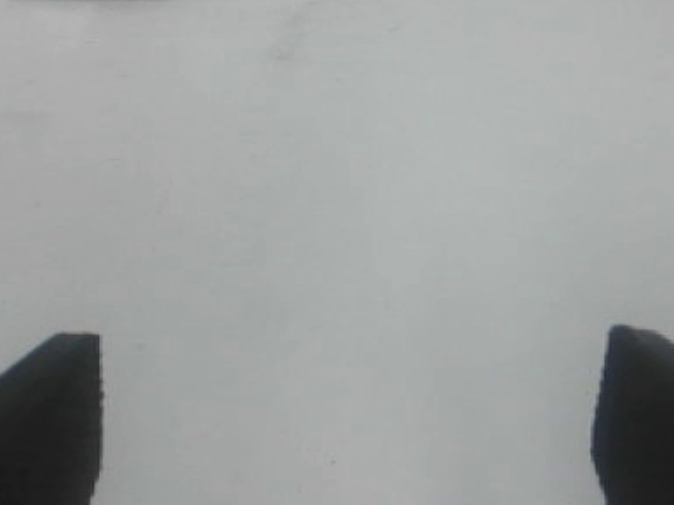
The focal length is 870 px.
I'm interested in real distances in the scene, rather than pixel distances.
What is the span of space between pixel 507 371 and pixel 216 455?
122 millimetres

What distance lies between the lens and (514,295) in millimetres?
389

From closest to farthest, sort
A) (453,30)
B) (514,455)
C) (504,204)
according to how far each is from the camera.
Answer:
1. (514,455)
2. (504,204)
3. (453,30)

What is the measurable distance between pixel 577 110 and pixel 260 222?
0.180 meters

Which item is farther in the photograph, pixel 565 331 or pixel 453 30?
pixel 453 30

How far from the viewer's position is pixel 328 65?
18.74 inches

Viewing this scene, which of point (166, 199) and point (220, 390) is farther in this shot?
point (166, 199)

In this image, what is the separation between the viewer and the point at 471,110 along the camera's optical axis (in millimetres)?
456

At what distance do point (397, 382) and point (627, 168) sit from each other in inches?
6.61

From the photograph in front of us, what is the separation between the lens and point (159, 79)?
1.545 ft

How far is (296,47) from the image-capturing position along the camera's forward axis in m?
0.484

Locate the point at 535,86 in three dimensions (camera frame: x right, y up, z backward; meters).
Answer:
(0.108, 0.091, -0.467)

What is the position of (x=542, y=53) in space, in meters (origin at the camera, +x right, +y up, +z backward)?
(0.116, 0.112, -0.482)

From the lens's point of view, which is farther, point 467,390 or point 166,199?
point 166,199

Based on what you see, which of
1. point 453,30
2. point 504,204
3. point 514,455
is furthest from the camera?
point 453,30

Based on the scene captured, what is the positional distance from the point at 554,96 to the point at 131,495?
0.288m

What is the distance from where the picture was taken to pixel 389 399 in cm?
36.1

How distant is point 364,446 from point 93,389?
0.241m

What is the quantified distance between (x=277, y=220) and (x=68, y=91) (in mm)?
146

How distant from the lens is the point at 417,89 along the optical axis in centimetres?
46.5

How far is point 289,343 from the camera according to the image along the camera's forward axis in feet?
1.233

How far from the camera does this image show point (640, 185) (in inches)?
16.79

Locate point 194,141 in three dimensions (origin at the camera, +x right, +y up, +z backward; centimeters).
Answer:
(-7.3, 5.7, -44.4)
